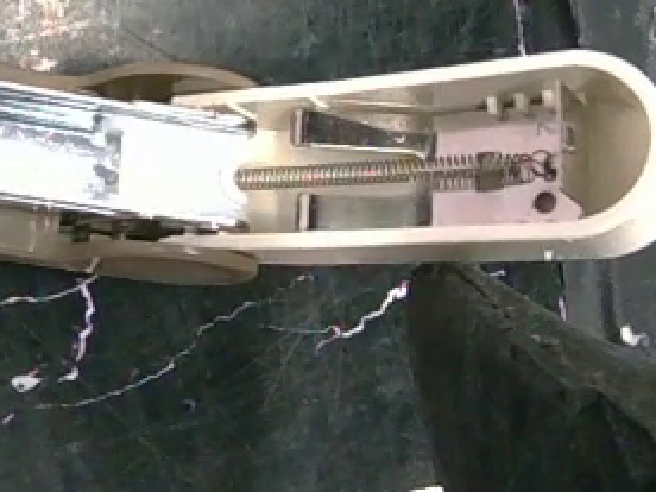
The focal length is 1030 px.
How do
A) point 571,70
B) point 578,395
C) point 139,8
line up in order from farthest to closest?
point 139,8, point 571,70, point 578,395

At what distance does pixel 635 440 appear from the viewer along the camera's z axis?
8.7 centimetres

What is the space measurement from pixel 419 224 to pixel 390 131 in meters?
0.013

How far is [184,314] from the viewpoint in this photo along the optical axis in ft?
0.562

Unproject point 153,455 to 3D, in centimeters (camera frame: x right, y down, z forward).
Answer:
(-3.0, 3.5, 17.4)

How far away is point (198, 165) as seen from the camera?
0.465 feet

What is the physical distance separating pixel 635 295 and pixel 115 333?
0.371ft

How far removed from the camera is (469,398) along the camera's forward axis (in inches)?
5.02

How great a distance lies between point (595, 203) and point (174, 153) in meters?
0.055

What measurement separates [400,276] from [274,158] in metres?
0.056

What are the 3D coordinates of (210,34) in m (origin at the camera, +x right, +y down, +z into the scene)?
(-0.019, -0.034, 0.163)

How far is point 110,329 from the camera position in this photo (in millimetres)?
165

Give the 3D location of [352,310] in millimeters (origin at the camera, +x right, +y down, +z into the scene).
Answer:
(4, 11, 188)

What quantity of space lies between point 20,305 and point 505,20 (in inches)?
3.96

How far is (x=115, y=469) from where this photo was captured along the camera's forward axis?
17.1cm

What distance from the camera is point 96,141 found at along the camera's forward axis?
0.456 ft

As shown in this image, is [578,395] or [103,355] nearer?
[578,395]

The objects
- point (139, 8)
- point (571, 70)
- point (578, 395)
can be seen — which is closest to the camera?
point (578, 395)

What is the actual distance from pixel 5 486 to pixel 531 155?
0.097 metres

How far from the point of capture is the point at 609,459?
9.1 centimetres

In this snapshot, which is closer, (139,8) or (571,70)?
(571,70)

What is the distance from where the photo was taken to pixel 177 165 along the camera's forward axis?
141 millimetres
